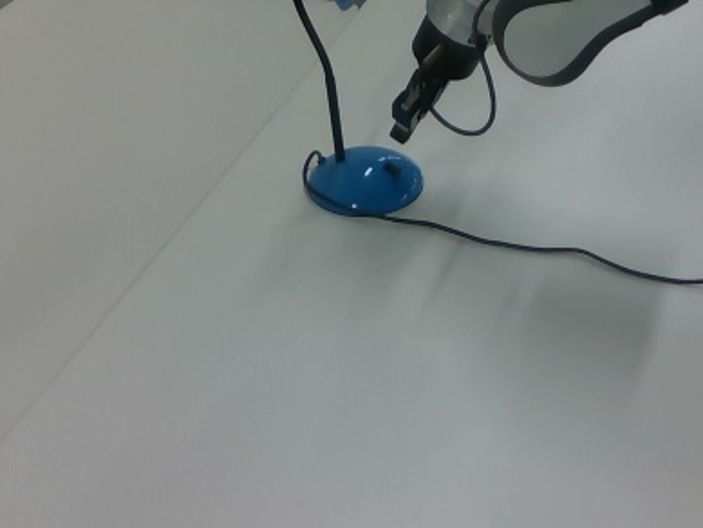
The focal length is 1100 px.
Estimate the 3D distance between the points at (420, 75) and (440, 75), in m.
0.02
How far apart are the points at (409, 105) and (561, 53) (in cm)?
23.8
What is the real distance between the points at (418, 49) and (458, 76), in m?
0.05
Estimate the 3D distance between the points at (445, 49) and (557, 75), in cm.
17.7
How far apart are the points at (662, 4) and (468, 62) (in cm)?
26.2
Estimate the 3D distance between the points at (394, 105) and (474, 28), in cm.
12.7
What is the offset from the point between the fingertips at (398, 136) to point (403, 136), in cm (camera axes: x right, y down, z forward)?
0.5, 0.2, -1.8
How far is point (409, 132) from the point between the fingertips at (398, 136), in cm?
2.4
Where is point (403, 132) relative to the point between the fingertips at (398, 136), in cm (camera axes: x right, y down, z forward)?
0.5, -0.1, -2.6
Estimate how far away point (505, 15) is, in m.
0.99
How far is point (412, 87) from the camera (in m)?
1.18
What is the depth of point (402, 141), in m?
1.27
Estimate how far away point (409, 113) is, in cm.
117.3
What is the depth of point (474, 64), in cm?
115.6
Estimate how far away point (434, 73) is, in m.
1.16
